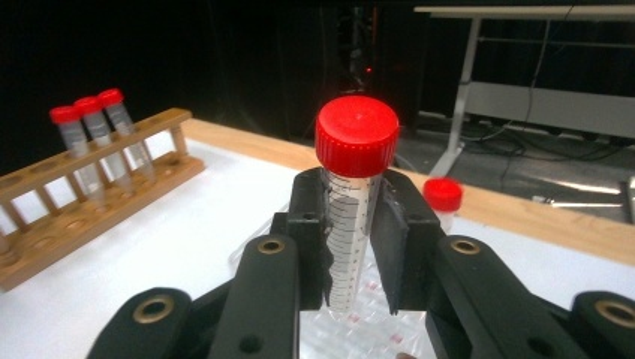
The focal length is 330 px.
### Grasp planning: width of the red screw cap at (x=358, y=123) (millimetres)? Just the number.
17

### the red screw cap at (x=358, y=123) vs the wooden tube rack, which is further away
wooden tube rack

